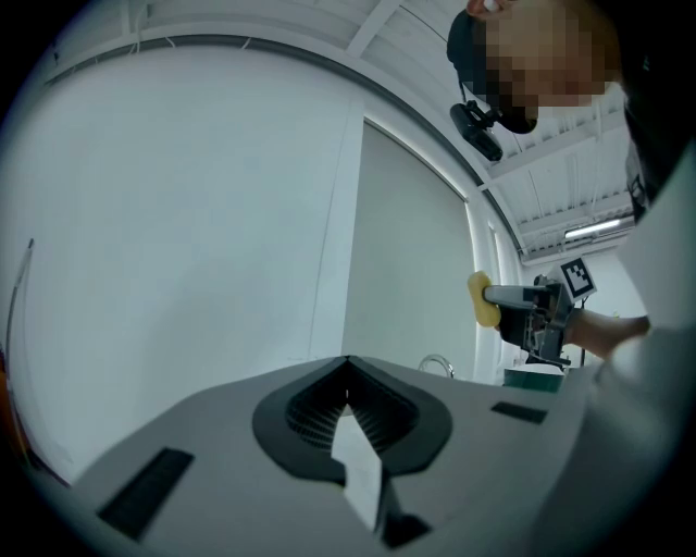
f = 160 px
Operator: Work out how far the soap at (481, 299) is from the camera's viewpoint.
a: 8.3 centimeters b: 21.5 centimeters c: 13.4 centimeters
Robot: b
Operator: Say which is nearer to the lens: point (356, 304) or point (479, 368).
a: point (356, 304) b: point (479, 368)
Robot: a
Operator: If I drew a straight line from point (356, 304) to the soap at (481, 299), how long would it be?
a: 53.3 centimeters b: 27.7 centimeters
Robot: a
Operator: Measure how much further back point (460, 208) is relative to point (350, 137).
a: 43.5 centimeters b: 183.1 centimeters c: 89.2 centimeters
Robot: c
